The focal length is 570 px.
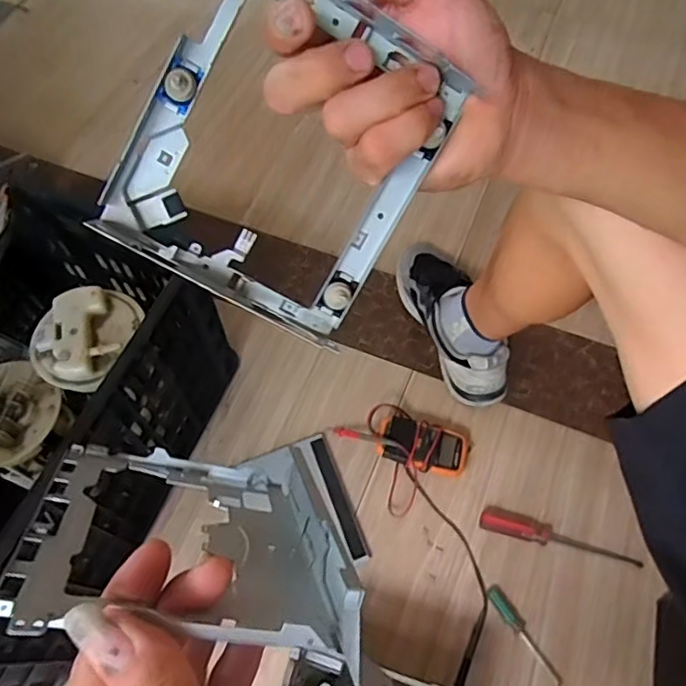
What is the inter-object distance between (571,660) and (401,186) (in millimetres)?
626

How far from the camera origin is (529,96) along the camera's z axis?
0.896 feet

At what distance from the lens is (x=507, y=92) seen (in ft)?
0.874

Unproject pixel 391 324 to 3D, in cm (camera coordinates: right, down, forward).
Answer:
(7.4, -2.8, 86.8)

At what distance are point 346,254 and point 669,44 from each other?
1.170 metres

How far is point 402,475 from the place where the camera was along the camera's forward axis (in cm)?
77.2

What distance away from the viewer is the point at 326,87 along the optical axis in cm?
24.6

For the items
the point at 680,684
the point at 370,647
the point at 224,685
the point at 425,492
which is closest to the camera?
the point at 224,685

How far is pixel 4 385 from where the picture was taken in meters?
0.584

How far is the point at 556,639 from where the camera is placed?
2.221 ft

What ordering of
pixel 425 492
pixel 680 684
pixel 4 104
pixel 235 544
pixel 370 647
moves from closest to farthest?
pixel 235 544 → pixel 680 684 → pixel 370 647 → pixel 425 492 → pixel 4 104

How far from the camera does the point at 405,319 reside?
870 mm

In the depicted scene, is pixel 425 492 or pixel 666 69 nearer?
pixel 425 492

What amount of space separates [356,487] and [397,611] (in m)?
0.154

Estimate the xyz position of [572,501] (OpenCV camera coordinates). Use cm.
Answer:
(29.9, 20.7, 76.0)

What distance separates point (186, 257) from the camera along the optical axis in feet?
0.880

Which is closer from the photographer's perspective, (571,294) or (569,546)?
(571,294)

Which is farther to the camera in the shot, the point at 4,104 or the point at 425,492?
the point at 4,104

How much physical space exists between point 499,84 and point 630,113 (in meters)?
0.085

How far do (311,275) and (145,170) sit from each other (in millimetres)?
714

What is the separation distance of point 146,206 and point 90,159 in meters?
1.033

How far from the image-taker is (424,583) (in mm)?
712

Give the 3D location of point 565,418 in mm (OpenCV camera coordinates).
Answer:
(306, 104, 798)
